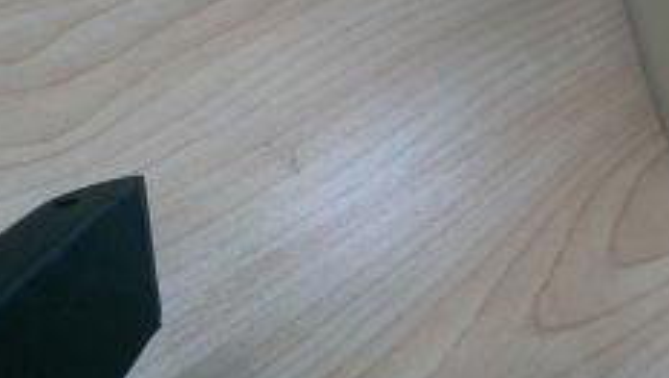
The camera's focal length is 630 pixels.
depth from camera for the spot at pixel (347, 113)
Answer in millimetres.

154 millimetres

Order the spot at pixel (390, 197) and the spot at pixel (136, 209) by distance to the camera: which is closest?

the spot at pixel (136, 209)

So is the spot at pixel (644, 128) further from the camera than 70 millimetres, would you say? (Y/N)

Y

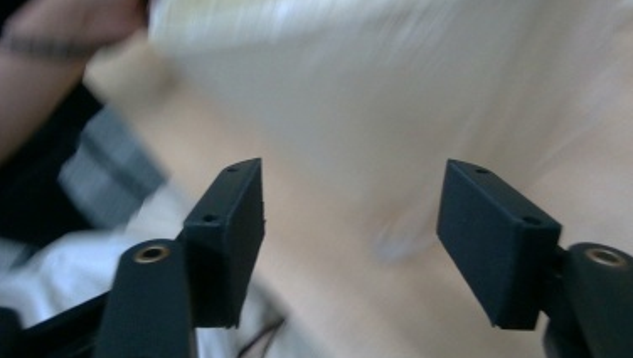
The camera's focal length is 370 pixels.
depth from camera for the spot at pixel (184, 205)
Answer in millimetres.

361 millimetres

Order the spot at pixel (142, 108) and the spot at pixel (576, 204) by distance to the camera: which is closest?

the spot at pixel (576, 204)

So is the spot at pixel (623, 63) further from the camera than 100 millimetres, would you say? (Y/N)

Y

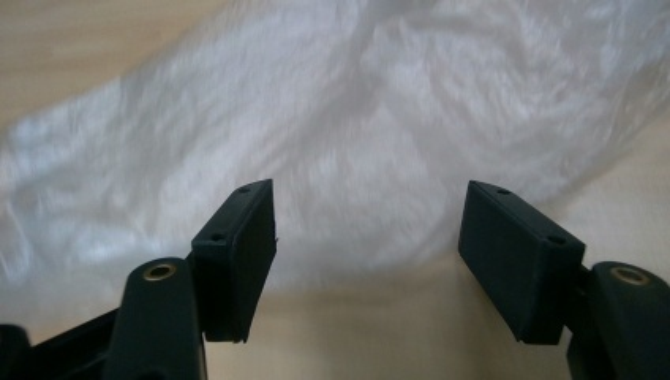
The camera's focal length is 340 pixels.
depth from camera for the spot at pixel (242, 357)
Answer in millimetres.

114 millimetres

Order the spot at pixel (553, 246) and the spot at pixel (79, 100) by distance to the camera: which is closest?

the spot at pixel (553, 246)

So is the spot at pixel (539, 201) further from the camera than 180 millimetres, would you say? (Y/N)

N

